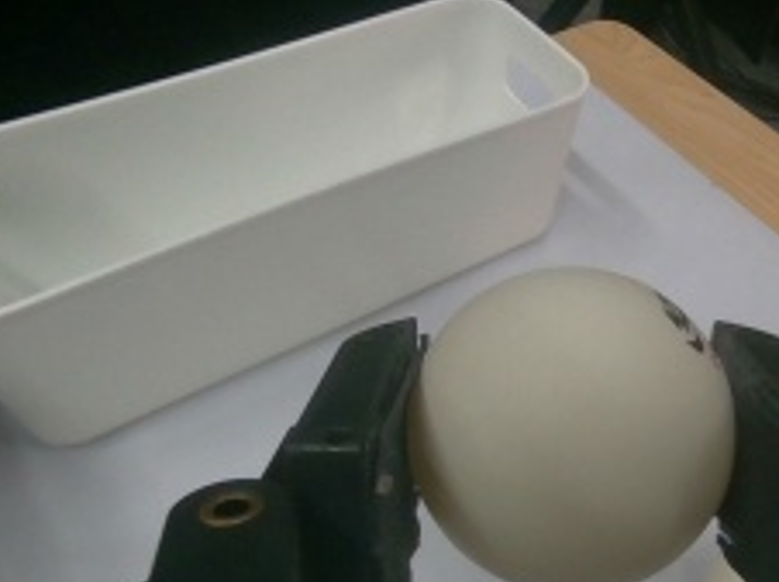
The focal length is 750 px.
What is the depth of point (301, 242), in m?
0.295
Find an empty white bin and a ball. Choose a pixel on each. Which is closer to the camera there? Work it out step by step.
Empty white bin: at (225, 191), depth ≈ 36.9 cm
Ball: at (570, 432), depth ≈ 7.9 cm
Depths: 7.9 < 36.9
Answer: ball
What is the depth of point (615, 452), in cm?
7.9
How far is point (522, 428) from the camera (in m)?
0.080
